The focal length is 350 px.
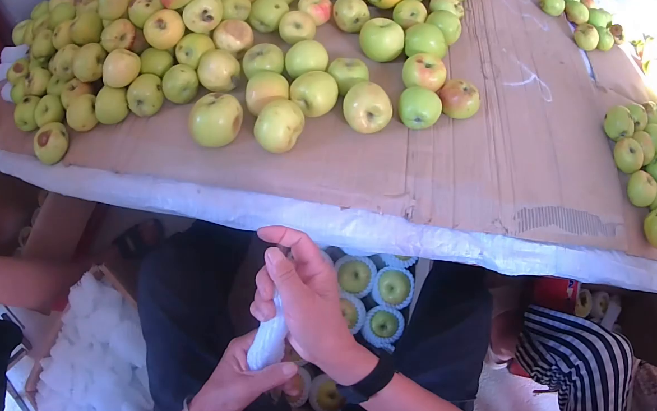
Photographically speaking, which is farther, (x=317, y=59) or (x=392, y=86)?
(x=392, y=86)

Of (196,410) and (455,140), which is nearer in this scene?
(196,410)

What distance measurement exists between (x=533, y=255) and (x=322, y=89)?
1.184ft

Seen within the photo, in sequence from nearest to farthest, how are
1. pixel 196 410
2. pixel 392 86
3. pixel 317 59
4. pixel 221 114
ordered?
pixel 196 410 → pixel 221 114 → pixel 317 59 → pixel 392 86

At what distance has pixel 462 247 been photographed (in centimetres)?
41.2

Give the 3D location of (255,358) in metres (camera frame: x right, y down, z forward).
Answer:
(-0.069, 0.142, 0.293)

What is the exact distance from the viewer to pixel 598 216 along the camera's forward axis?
416 mm

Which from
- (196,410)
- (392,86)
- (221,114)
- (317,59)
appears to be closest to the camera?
(196,410)

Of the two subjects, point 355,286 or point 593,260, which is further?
point 355,286

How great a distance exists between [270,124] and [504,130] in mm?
348

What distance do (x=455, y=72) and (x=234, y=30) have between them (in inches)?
14.06

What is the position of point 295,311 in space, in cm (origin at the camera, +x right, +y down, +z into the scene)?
(-2.8, 8.7, 27.3)

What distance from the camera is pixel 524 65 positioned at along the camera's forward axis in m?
0.521

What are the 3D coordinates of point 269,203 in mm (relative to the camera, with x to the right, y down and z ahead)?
(-73, -3, 425)

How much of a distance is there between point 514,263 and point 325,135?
0.308m

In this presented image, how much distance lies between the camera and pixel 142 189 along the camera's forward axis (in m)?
0.425

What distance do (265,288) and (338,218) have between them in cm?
16.4

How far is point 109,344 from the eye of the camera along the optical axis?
0.476 metres

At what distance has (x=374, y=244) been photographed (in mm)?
419

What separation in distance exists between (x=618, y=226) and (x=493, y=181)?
25.5 cm

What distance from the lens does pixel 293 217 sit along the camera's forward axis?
42.2cm

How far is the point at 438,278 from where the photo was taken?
1.782ft

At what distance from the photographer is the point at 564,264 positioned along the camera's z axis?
402mm
